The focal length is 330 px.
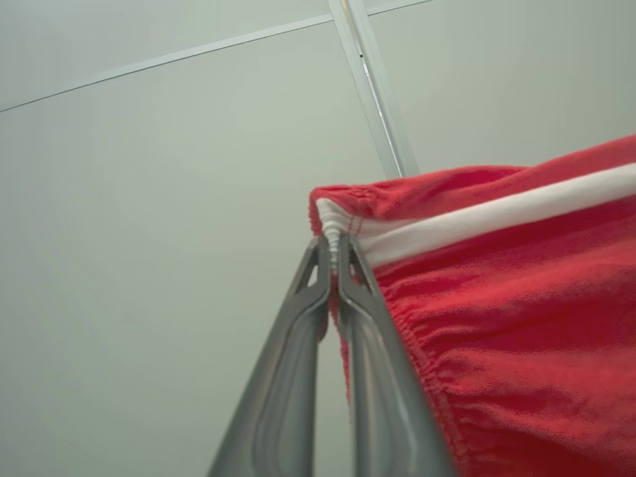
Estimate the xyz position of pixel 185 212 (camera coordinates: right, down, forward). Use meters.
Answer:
(-0.241, -0.047, 0.597)

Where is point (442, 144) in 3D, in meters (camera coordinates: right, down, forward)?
(0.267, -0.201, 0.685)

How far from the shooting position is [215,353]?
0.60 metres

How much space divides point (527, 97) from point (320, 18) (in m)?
0.49

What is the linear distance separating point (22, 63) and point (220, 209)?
0.47 meters

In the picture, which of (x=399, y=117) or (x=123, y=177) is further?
(x=399, y=117)

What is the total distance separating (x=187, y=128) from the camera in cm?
60.3

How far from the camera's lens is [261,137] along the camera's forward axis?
2.104 ft

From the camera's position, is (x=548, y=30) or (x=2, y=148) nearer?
(x=2, y=148)

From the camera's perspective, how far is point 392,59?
2.249ft

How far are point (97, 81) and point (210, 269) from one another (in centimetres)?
41.6

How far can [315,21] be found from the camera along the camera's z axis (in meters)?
0.65

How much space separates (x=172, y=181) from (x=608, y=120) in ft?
3.18

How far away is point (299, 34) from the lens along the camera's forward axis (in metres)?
0.65

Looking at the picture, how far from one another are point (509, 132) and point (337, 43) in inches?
16.62

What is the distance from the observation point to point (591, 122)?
2.344ft

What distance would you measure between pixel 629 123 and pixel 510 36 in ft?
1.16

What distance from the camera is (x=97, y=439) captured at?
572 millimetres

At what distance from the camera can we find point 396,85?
2.243ft

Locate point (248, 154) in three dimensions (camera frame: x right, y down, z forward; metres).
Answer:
(-0.134, -0.165, 0.635)

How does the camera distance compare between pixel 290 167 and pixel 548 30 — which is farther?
pixel 548 30
